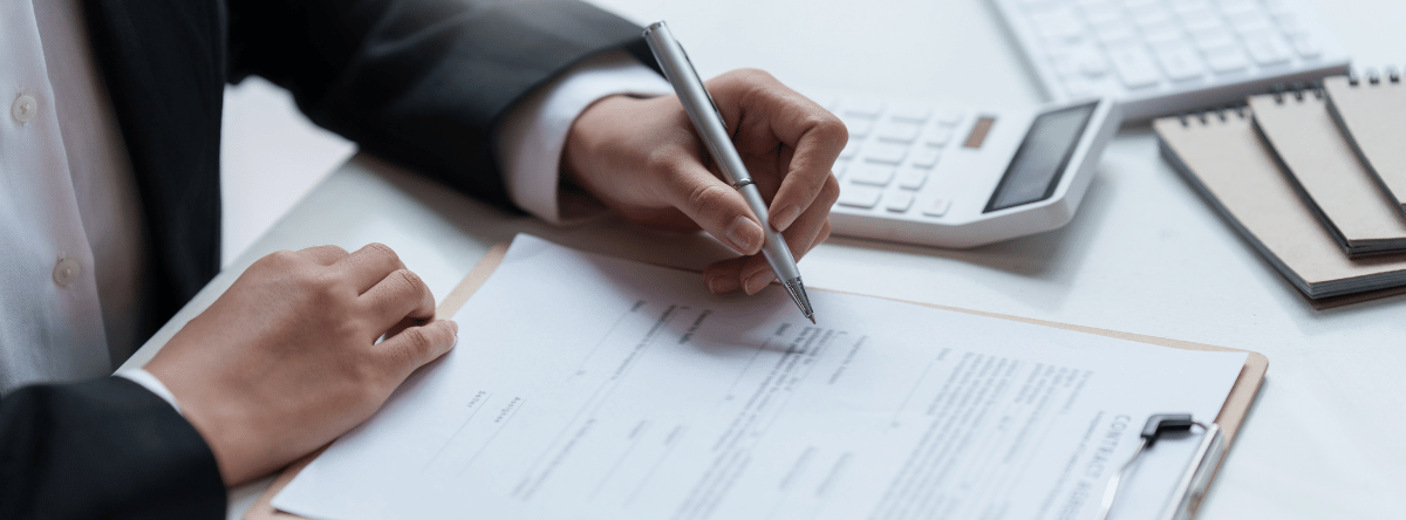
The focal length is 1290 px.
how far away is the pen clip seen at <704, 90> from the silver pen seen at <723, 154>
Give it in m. About 0.030 m apart.
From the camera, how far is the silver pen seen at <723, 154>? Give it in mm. It's roughly 485 mm from the lens.
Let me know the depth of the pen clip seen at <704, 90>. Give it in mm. The camera is 499 mm from the pen clip seen at <704, 90>.
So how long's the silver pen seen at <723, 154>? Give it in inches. 5.1 in or so.
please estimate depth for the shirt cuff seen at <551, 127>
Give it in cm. Close to 55.5 cm.
